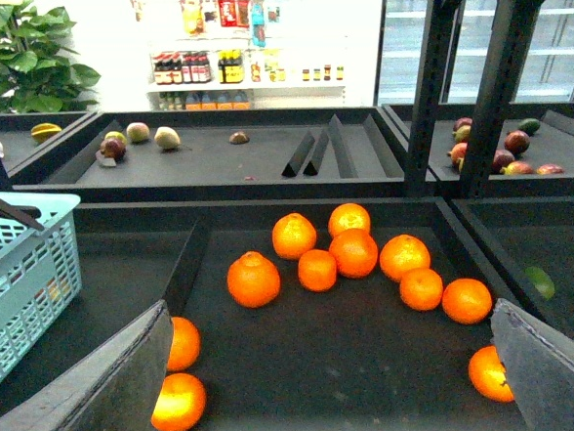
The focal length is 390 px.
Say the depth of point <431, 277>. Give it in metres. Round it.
0.67
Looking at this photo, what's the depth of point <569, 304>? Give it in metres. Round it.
0.70
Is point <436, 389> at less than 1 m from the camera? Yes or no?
yes
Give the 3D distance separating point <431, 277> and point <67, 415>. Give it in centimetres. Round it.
68
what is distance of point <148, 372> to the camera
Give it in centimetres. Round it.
9
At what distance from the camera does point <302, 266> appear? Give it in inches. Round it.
29
